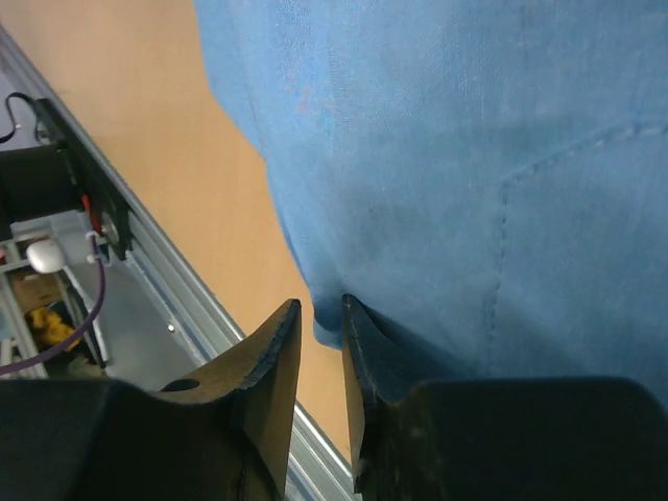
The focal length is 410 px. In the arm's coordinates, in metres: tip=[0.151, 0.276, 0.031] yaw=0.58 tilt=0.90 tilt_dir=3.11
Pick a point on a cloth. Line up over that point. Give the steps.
Cloth: pixel (449, 157)
Spot straight below the gripper: (324, 297)
Error right in the picture ≈ 0.047 m
Error up in the picture ≈ 0.058 m
Picture right, in the arm's axes = (cos(yaw), sin(yaw)) = (cos(0.58), sin(0.58)) = (0.836, 0.548)
Picture up, in the arm's axes = (-sin(yaw), cos(yaw)) = (-0.548, 0.836)
Move = error right × picture right + error up × picture up = 0.047 × (0.836, 0.548) + 0.058 × (-0.548, 0.836) = (0.008, 0.074) m
New position = tip + move = (0.151, 0.276) + (0.008, 0.074) = (0.159, 0.350) m
Distance to move = √(0.008² + 0.074²) = 0.074 m
Lined up before the move (within 0.02 m)? 0.074 ≥ 0.02, so no
